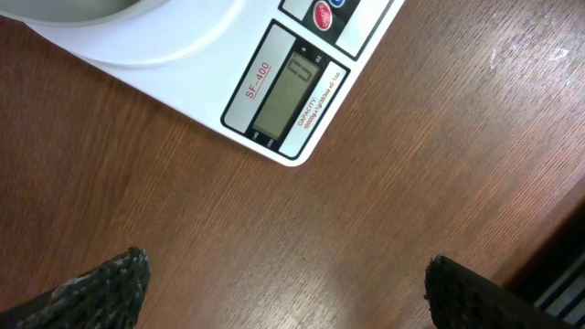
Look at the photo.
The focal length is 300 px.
depth from camera for the spot at pixel (285, 122)
A) 364 mm
B) 708 mm
C) 1376 mm
D) 188 mm
=> D)
Compare the depth of the spot at pixel (249, 57) and the spot at pixel (230, 250); which is closer to the camera?
A) the spot at pixel (230, 250)
B) the spot at pixel (249, 57)
=> B)
Give the 3D distance separating the spot at pixel (445, 13) and the spot at pixel (249, 57).
A) 80 mm
B) 131 mm
=> B)
